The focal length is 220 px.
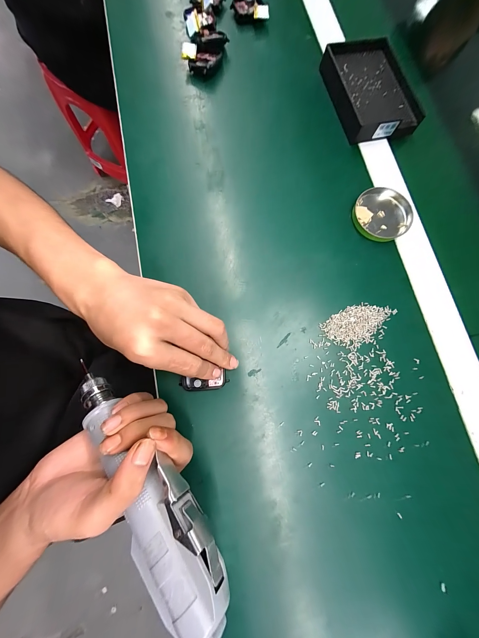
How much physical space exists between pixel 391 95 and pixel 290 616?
1.901ft

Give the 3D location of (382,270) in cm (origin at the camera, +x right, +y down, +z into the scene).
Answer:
(16.4, -5.6, 25.1)

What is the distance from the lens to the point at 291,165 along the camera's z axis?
0.291 metres

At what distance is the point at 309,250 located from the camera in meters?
0.255

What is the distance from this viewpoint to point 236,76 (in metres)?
0.317

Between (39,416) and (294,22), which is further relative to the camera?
(294,22)

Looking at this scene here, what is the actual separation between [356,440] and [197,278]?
0.234m

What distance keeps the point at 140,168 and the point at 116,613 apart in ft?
4.615

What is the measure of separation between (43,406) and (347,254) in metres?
0.395

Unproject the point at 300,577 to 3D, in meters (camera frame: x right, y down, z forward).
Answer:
(0.055, 0.230, 0.195)

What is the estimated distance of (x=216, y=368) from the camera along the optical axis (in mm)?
209

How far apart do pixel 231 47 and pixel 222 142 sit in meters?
0.162

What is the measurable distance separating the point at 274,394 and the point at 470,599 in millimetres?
249

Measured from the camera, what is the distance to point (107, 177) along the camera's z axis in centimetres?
107.8

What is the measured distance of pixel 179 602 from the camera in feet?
0.409

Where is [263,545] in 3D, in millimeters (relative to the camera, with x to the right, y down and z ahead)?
(22, 207, 200)

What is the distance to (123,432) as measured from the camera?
164 millimetres

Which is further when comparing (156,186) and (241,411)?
(156,186)

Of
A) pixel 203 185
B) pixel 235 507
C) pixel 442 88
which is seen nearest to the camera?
pixel 235 507

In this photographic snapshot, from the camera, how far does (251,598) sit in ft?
0.630

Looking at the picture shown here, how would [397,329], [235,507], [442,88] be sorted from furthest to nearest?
1. [442,88]
2. [397,329]
3. [235,507]

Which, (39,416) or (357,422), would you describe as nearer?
(357,422)

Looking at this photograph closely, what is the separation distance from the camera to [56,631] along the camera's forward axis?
2.546ft
